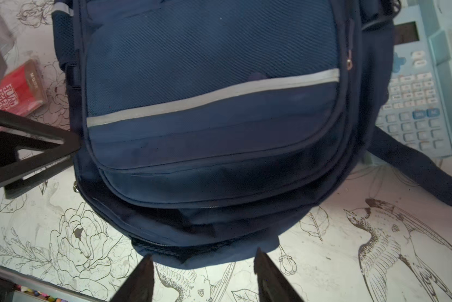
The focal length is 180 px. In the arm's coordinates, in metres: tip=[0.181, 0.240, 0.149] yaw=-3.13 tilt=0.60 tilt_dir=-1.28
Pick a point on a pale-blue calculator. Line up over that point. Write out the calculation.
Pale-blue calculator: pixel (414, 99)
Going straight down, the gripper lands at: (217, 229)
Offset right in the picture ≈ 0.207 m
Offset up in the picture ≈ 0.121 m
Picture right, in the arm's axes = (cos(yaw), sin(yaw)) = (cos(-3.13), sin(-3.13)) = (-1.000, -0.012)
Picture up, in the arm's axes = (-sin(yaw), cos(yaw)) = (0.012, -1.000)
Move = offset right × picture right + offset up × picture up = 0.207 × (-1.000, -0.012) + 0.121 × (0.012, -1.000) = (-0.206, -0.123) m
Goal = tip + move = (0.181, 0.240) + (-0.206, -0.123) = (-0.025, 0.117) m
Distance to move = √((-0.206)² + (-0.123)²) = 0.240 m
Lined up before moving (within 0.02 m)? 0.240 ≥ 0.02, so no
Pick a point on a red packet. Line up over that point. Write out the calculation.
Red packet: pixel (15, 90)
Going straight down, the gripper lands at: (217, 229)
Offset right in the picture ≈ -0.318 m
Offset up in the picture ≈ 0.171 m
Picture right, in the arm's axes = (cos(yaw), sin(yaw)) = (cos(-3.13), sin(-3.13)) = (-1.000, -0.012)
Picture up, in the arm's axes = (-sin(yaw), cos(yaw)) = (0.012, -1.000)
Move = offset right × picture right + offset up × picture up = -0.318 × (-1.000, -0.012) + 0.171 × (0.012, -1.000) = (0.320, -0.167) m
Goal = tip + move = (0.181, 0.240) + (0.320, -0.167) = (0.501, 0.073) m
Distance to move = √(0.320² + (-0.167)²) = 0.361 m
Lined up before moving (within 0.02 m)? 0.361 ≥ 0.02, so no
